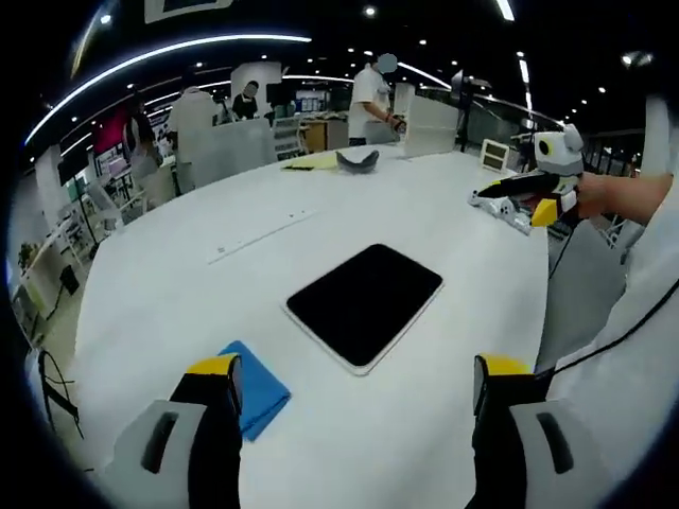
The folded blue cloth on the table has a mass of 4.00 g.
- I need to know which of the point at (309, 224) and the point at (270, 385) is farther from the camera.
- the point at (309, 224)
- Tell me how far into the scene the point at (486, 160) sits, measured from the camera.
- 1.161m
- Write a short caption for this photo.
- Gripper over a tablet and blue cloth
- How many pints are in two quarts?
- 4 pints
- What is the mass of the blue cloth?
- 4.00 g
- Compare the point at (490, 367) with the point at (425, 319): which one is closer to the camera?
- the point at (490, 367)
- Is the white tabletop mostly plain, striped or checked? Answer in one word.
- Plain
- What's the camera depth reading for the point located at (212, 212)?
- 0.586m
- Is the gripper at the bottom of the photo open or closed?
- The gripper is open.
